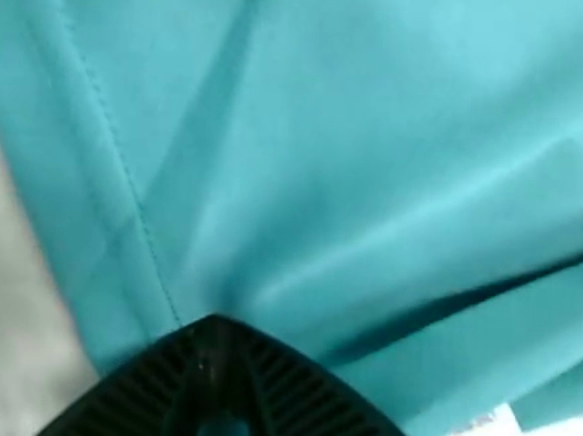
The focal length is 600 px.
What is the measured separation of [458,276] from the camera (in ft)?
0.426

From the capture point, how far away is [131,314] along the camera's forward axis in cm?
11.6

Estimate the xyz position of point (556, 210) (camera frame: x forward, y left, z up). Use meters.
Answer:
(0.128, -0.054, 0.002)

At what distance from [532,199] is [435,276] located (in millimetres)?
25

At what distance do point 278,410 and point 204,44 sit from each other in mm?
62

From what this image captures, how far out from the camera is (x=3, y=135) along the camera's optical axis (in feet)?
0.326

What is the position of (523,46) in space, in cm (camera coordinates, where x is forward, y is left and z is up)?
(11.5, -4.2, 3.1)

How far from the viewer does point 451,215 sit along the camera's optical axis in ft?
0.403

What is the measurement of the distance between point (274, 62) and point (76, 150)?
0.037 metres

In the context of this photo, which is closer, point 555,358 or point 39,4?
point 39,4

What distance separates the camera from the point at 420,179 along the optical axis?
118 mm

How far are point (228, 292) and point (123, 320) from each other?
21mm

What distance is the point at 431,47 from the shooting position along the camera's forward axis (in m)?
0.110

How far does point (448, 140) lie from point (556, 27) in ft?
0.092

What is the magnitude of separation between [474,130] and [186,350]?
0.068 m

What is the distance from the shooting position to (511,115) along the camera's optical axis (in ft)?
0.388

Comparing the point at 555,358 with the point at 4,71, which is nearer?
the point at 4,71

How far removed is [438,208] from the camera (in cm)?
12.1

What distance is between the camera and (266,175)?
0.111 metres

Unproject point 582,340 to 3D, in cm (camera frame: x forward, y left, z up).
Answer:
(12.8, -6.0, -2.6)

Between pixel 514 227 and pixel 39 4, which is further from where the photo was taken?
pixel 514 227
